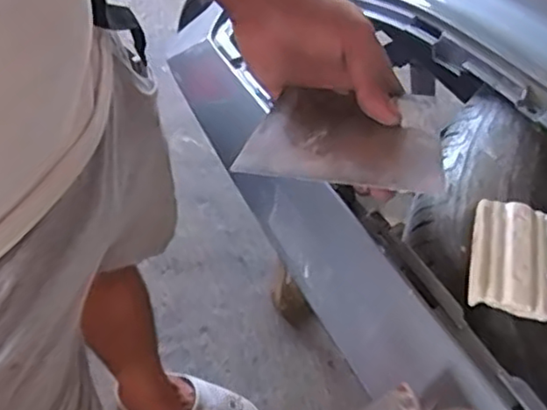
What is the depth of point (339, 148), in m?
0.406
